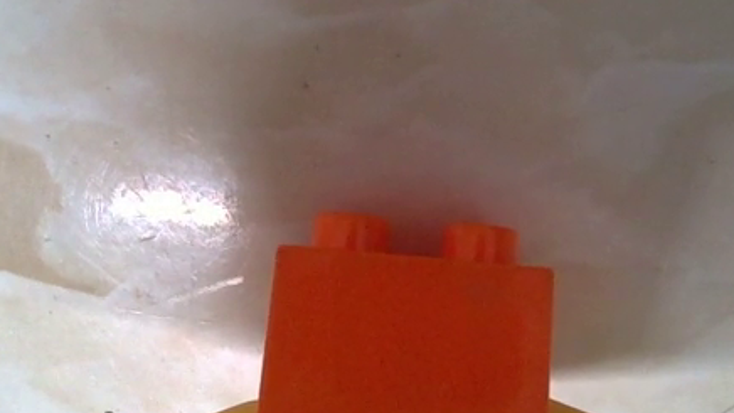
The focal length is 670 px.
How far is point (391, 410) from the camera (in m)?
0.073
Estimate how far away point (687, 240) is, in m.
0.087
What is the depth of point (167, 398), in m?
0.109
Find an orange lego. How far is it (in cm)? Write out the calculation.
Location: (406, 371)
Opposite edges: (265, 360), (547, 385)
Apparent size = √((547 - 265)² + (385 - 360)²) = 283 px
True size ≈ 3.1 cm
Depth = focal length × true size / apparent size = 670 × 3.1 / 283 = 7.3 cm
